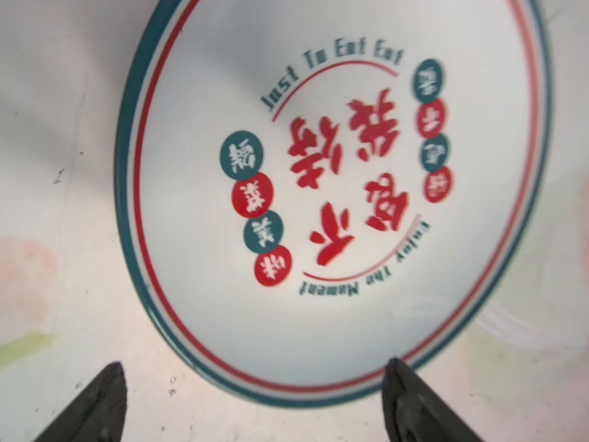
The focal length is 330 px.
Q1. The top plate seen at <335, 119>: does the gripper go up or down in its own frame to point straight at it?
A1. Up.

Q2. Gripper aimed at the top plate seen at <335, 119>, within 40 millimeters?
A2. No.

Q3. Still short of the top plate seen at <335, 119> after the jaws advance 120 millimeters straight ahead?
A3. No.

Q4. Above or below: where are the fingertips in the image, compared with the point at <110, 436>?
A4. Above.

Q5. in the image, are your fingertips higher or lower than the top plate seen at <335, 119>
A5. Lower.

